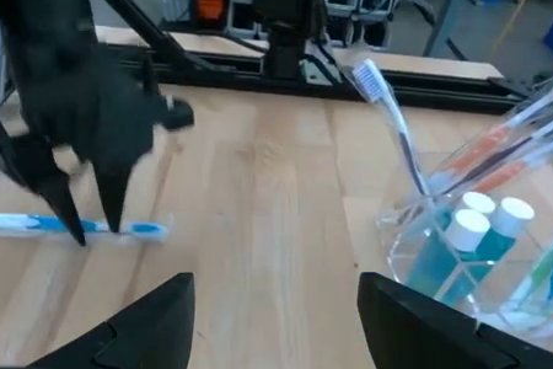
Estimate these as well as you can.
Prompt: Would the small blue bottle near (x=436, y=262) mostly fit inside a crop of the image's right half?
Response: yes

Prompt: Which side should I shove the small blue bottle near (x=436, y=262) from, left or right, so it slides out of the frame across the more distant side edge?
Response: right

